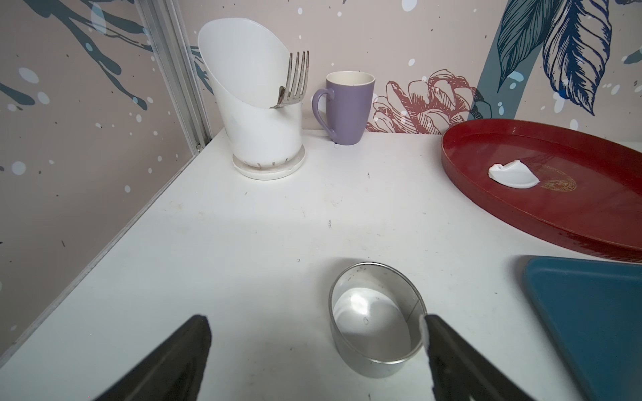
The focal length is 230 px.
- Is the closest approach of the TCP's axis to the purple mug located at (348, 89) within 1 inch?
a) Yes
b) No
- b
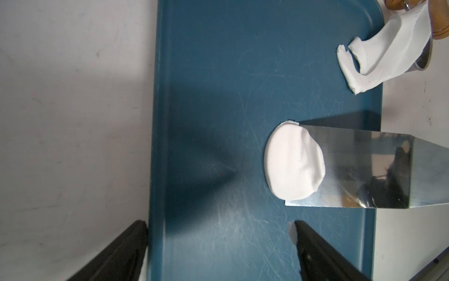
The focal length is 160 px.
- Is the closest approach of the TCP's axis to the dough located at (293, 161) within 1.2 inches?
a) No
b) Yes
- a
